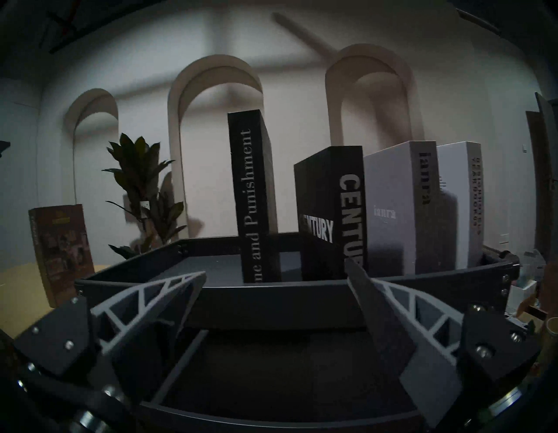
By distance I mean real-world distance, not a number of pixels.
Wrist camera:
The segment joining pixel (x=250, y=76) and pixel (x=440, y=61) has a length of 1.707 meters.
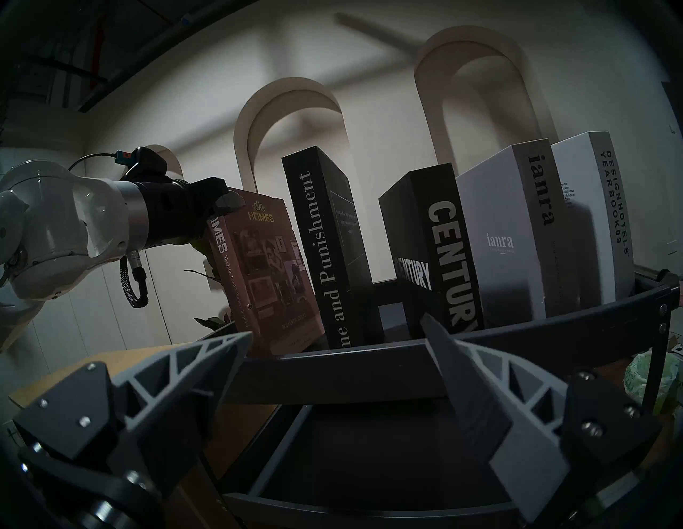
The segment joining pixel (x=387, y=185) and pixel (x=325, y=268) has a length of 1.450 meters.
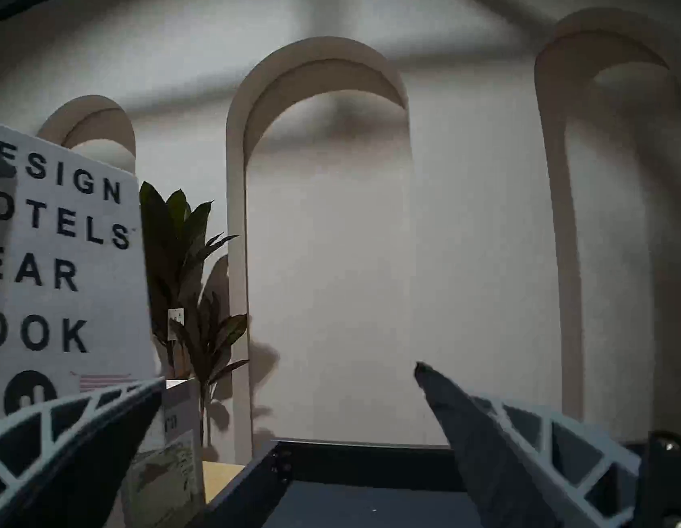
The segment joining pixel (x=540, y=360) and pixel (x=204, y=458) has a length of 1.424 meters.
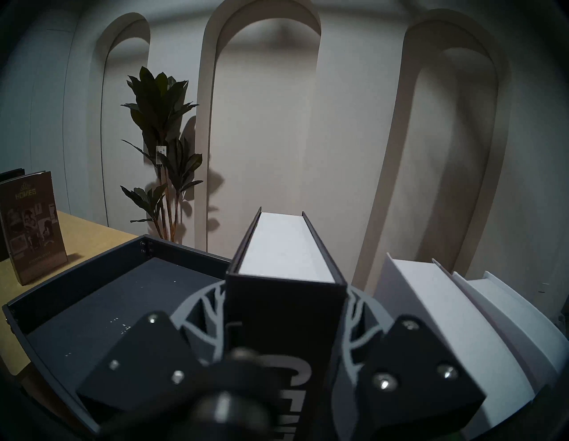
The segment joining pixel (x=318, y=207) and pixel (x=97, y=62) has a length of 2.460 meters.
